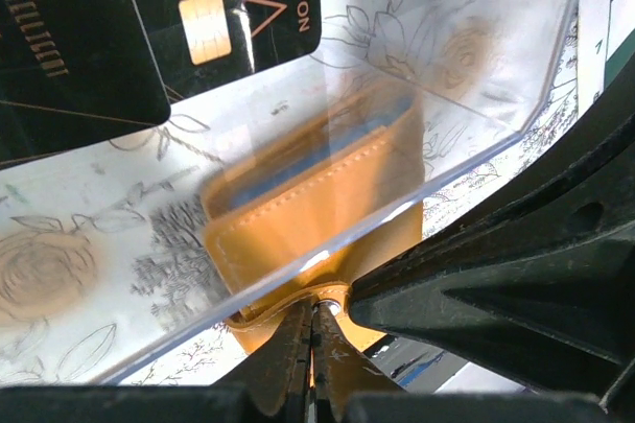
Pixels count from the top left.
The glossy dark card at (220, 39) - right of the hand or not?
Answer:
no
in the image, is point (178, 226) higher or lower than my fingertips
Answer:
higher
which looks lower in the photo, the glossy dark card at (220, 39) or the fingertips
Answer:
the fingertips
